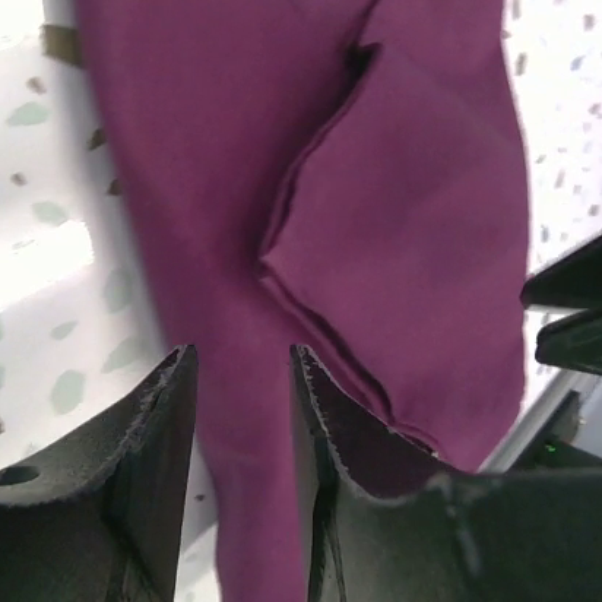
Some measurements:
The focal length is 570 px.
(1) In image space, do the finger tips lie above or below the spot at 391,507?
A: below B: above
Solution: B
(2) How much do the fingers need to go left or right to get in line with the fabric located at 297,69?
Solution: Right 0.020 meters
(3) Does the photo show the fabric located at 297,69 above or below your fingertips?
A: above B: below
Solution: A
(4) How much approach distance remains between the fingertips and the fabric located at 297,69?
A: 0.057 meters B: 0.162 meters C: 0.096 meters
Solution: B
